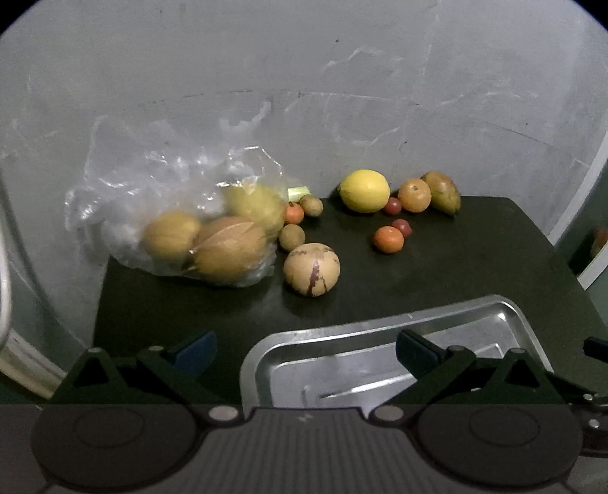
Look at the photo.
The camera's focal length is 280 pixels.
Q: Claim one: the mango sits left of the round striped melon. Claim two: the mango sits right of the round striped melon. Which claim is true, the first claim or the second claim?
A: the second claim
Q: To push the mango away from the round striped melon, should I put my hand on the left or right side of the mango, as seen from the camera?
A: left
